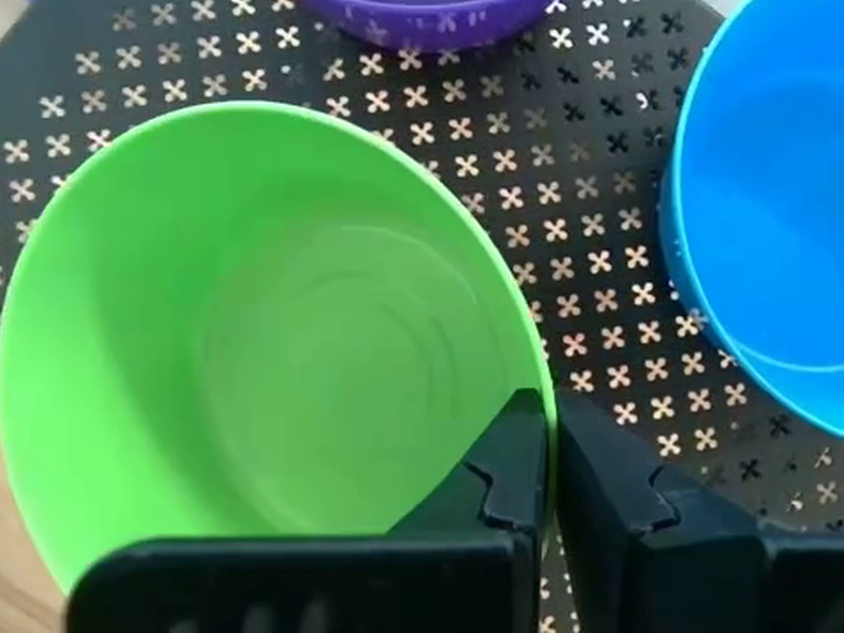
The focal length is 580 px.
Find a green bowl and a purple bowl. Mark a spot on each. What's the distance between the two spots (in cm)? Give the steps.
Green bowl: at (272, 340), depth ≈ 13.8 cm
Purple bowl: at (406, 18), depth ≈ 13.6 cm
Gap across the image ≈ 8.3 cm
Depth gap = 13.8 − 13.6 = 0.2 cm
Total distance = √(gap across the image² + depth gap²) = √(8.3² + 0.2²) = 8.3 cm
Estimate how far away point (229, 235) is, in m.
0.125
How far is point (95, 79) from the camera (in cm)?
16.5
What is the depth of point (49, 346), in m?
0.104
